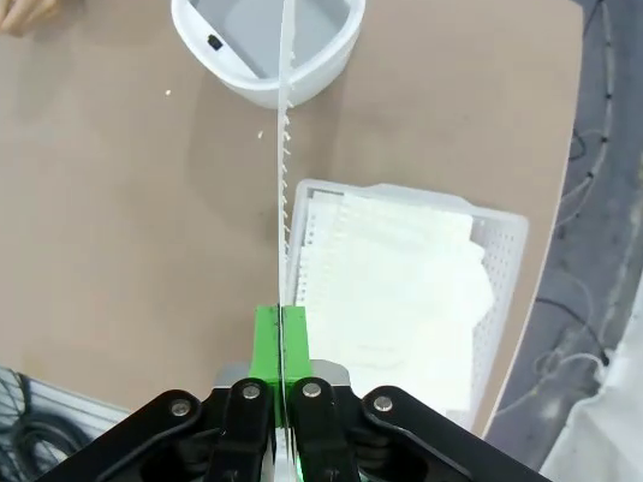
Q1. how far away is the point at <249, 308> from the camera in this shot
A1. 0.464 metres

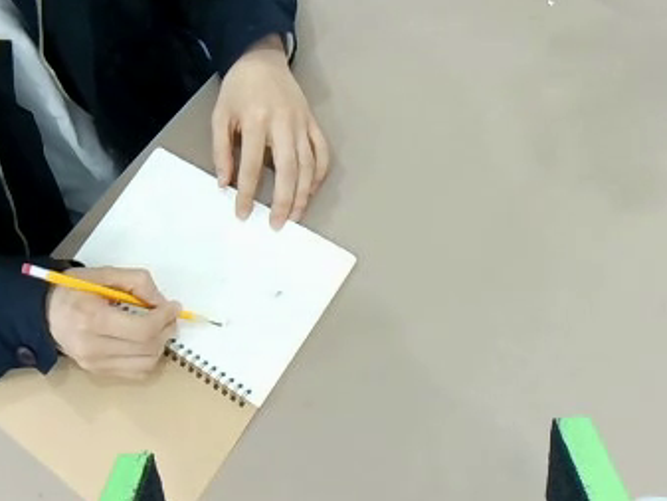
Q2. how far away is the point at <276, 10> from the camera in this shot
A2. 0.609 metres

